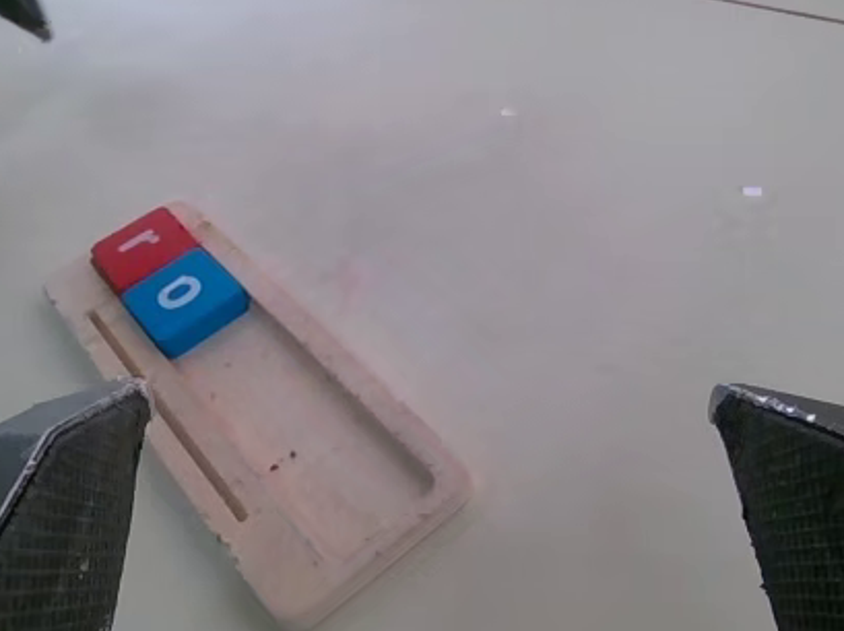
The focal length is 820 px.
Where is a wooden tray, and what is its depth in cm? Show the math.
Position in the image: (302, 462)
Edges: (166, 465), (331, 334)
Apparent size = √((331 - 166)² + (465 - 334)²) = 211 px
Physical size ≈ 6.2 cm
Distance = focal length × physical size / apparent size = 820 × 6.2 / 211 = 24.1 cm
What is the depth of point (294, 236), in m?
0.29
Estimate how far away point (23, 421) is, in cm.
7.9
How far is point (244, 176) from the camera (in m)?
0.32
